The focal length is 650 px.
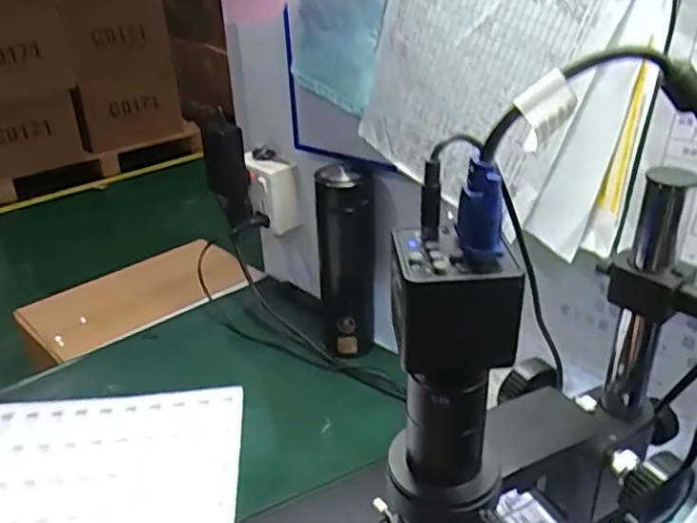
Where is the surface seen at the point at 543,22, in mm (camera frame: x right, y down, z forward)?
(149, -182, 492)

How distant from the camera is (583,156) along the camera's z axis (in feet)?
1.574

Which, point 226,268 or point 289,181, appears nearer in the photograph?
point 289,181

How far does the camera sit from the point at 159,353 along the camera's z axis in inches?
31.96

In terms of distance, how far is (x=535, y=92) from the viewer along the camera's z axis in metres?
0.248

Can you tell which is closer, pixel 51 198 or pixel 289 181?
pixel 289 181

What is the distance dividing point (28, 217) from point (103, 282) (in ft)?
4.968

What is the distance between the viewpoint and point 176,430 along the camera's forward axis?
2.214ft

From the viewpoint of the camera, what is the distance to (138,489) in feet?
2.015

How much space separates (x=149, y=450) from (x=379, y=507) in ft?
1.080

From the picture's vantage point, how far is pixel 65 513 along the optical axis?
59.9 cm

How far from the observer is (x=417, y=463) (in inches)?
13.02

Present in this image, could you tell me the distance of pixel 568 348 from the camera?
59.8cm

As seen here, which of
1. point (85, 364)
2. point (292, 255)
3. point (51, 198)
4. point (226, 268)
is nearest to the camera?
point (85, 364)

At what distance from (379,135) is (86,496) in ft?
1.459

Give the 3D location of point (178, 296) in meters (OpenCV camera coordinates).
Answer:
(-0.300, 0.061, 1.142)

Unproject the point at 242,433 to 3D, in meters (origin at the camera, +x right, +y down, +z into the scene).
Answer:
(-0.111, 0.180, 0.678)

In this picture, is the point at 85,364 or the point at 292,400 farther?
the point at 85,364

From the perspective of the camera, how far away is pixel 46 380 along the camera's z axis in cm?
78.8

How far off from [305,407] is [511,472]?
0.402 metres

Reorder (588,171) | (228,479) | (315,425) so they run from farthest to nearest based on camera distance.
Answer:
(315,425)
(228,479)
(588,171)

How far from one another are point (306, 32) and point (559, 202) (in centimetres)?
36.3

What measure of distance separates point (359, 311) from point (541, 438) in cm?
42.8
